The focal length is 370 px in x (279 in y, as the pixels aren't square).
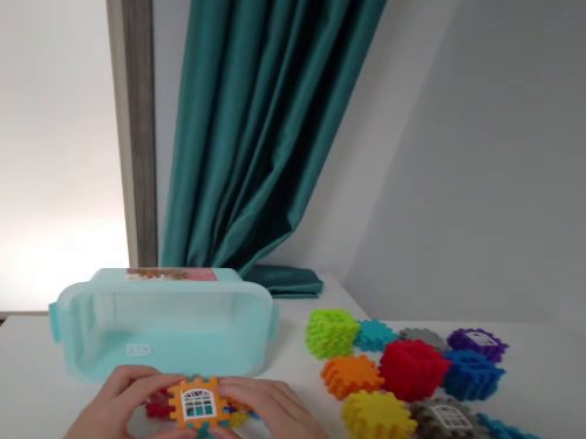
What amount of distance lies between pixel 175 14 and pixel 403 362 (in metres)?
0.996

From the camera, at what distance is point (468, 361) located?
0.503 m

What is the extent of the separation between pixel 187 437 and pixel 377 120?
3.689 ft

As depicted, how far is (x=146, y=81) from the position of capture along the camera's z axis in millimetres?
878

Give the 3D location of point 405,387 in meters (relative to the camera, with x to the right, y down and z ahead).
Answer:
(0.128, 0.260, 0.446)

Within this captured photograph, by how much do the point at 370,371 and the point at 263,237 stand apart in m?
0.683

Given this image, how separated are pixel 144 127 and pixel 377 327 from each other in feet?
2.659

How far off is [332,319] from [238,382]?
22.9cm

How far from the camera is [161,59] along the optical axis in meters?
0.878

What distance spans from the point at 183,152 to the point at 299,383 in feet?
2.216

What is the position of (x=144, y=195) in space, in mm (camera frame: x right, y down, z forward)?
(-426, -100, 1016)

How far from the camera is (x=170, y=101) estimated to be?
93.2 cm

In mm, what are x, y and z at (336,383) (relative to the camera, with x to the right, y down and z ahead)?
(52, 259, 435)

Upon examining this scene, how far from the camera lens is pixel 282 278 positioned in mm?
1173

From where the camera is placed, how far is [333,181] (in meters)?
1.276

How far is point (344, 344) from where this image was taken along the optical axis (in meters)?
0.506

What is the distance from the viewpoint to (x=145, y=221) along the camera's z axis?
1048mm

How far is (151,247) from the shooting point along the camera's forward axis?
1.105m
